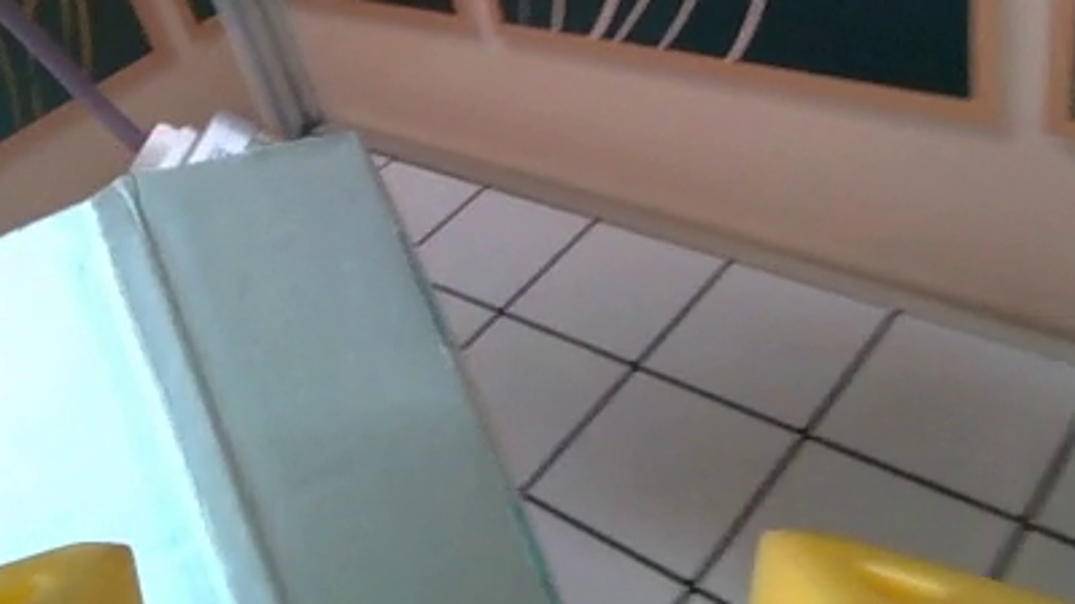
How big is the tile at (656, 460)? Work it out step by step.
True span ≈ 8.7 cm
Endpoints: (592, 425), (740, 508)
Span in the image = sqrt((740 - 592)^2 + (508 - 425)^2) = 170 px
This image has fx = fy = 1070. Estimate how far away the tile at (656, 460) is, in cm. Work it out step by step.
Depth = focal length * true span / span in the image = 1070 * 8.7 / 170 = 54.8 cm
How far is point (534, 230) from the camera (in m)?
0.711
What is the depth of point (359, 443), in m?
0.152
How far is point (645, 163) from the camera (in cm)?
69.3
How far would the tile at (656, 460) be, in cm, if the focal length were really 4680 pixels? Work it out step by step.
Depth = focal length * true span / span in the image = 4680 * 8.7 / 170 = 239.5 cm
